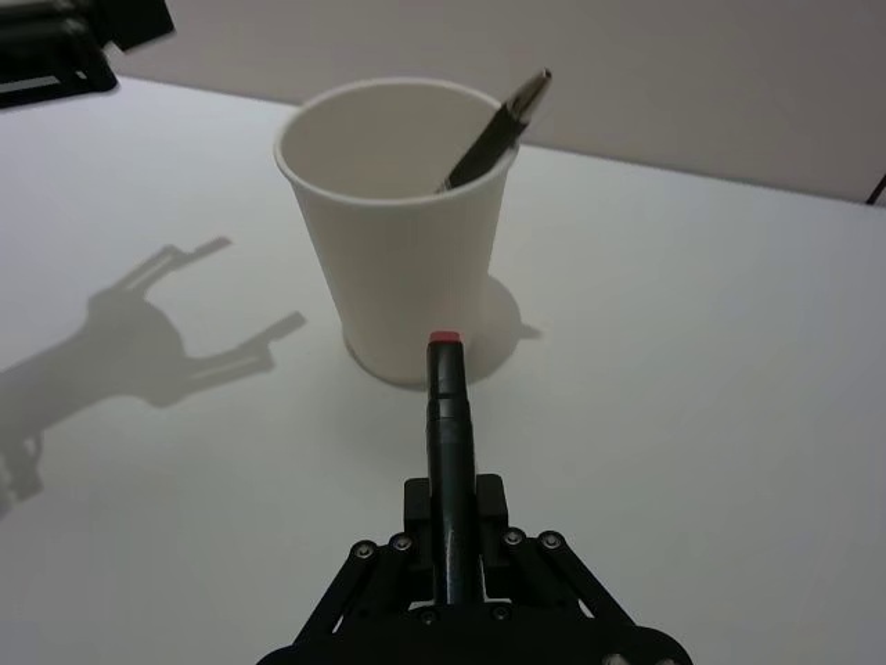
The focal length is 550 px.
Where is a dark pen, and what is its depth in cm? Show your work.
Pixel: (494, 132)
Edges: (488, 123), (516, 144)
Apparent size = sqrt((516 - 488)**2 + (144 - 123)**2) = 35 px
Physical size ~ 1.2 cm
Depth = focal length * physical size / apparent size = 550 * 1.2 / 35 = 18.9 cm
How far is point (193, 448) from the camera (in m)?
0.24
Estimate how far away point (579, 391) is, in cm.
26.4
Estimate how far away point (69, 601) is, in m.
0.20
